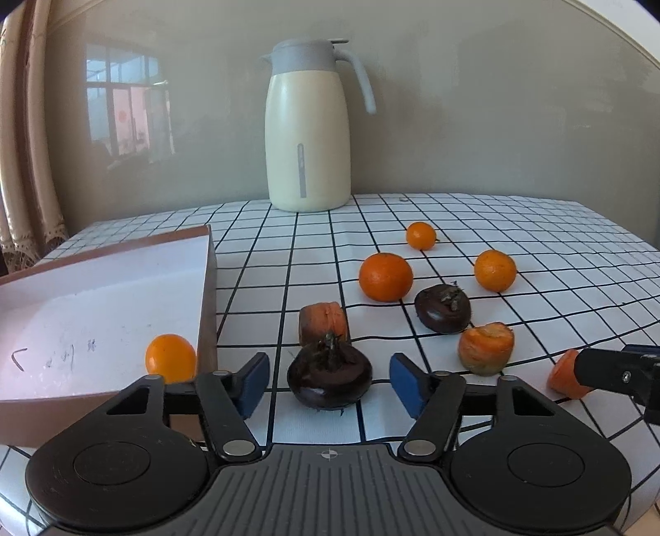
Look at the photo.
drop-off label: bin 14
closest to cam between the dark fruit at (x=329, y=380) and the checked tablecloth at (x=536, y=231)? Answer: dark fruit
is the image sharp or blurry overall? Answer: mostly sharp
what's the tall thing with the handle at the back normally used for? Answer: holding and pouring drinks
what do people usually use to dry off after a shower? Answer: a towel
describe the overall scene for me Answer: A black gripper with blue-tipped fingers is over a table with a white and black grid-patterned cover. Several orange fruits, some dark round items and a few cut orange-brown pieces are spread out, with one orange fruit in an open box on the left. A cream and grey jug stands at the back against a glossy wall.
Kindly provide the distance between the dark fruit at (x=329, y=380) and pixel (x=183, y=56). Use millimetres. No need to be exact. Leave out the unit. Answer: 599
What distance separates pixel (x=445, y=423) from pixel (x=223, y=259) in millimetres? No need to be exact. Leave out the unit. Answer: 304
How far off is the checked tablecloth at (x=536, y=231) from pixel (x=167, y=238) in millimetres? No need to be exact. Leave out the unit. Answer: 481
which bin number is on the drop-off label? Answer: 14
